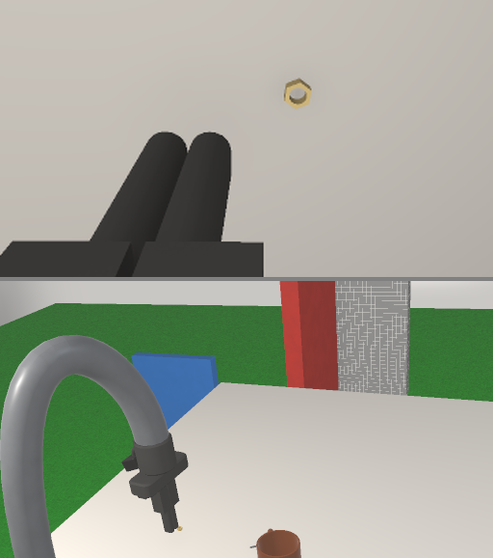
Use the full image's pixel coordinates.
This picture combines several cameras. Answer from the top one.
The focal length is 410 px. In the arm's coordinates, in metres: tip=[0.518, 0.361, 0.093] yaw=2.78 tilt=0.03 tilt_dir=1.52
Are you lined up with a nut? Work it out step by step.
Nut: pixel (298, 101)
Spot straight below the gripper: (202, 119)
Gap right in the image ≈ 0.038 m
Gap up in the image ≈ 0.009 m
Image right, in the arm's axes = (cos(yaw), sin(yaw)) = (cos(2.78), sin(2.78)) = (-0.935, 0.354)
Image up, in the arm's axes = (-sin(yaw), cos(yaw)) = (-0.354, -0.935)
Move = gap right × image right + gap up × image up = 0.038 × (-0.935, 0.354) + 0.009 × (-0.354, -0.935) = (-0.039, 0.005) m
Target = tip + move = (0.518, 0.361) + (-0.039, 0.005) = (0.479, 0.366) m
Length of the move = √((-0.039)² + 0.005²) = 0.039 m
Lined up (within 0.02 m)? 0.039 ≥ 0.02, so no
